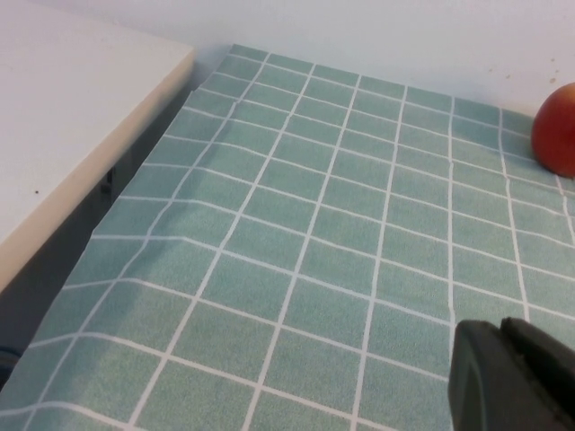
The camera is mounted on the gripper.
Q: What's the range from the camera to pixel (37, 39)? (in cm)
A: 47.9 cm
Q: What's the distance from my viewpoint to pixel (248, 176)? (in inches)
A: 16.5 in
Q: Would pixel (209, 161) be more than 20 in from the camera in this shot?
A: no
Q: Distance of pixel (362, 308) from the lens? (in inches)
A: 13.1 in
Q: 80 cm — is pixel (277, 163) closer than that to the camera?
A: yes
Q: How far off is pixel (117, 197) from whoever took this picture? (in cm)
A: 40.9 cm
